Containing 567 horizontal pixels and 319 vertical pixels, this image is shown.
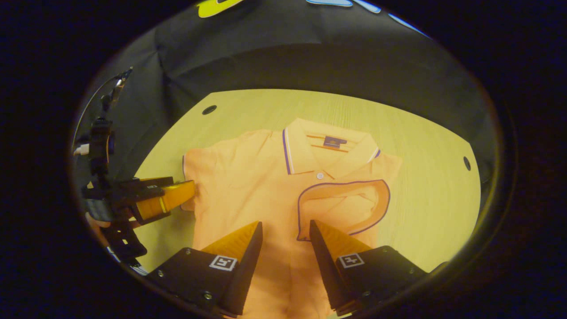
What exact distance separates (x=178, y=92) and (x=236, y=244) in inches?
34.44

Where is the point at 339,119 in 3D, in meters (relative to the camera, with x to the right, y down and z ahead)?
(0.134, -0.110, 0.308)

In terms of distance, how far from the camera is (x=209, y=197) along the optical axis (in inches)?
8.26

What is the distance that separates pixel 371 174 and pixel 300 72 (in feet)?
1.277

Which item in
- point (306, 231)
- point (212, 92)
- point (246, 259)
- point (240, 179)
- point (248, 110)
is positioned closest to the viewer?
point (246, 259)

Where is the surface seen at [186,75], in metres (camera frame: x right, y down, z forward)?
(-0.479, -0.471, 0.455)

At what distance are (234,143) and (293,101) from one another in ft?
0.725

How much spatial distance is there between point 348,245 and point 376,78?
444 mm

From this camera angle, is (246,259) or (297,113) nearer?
(246,259)

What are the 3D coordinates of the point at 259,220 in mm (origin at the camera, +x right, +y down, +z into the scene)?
(-33, 95, 178)

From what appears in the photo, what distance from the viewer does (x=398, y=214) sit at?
150mm

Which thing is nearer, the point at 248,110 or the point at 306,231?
the point at 306,231

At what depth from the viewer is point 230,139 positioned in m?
0.301

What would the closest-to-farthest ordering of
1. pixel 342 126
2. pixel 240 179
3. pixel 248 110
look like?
1. pixel 240 179
2. pixel 342 126
3. pixel 248 110

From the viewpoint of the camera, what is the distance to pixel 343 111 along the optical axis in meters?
0.326

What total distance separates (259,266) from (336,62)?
531 mm

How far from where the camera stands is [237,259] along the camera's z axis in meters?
0.072

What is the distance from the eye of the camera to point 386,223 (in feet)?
0.481

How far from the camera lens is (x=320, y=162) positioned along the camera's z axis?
0.233 m

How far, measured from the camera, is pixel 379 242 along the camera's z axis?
13.0cm

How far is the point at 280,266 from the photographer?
0.133 meters

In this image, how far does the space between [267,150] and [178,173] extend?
21.3cm

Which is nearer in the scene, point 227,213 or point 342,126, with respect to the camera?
point 227,213
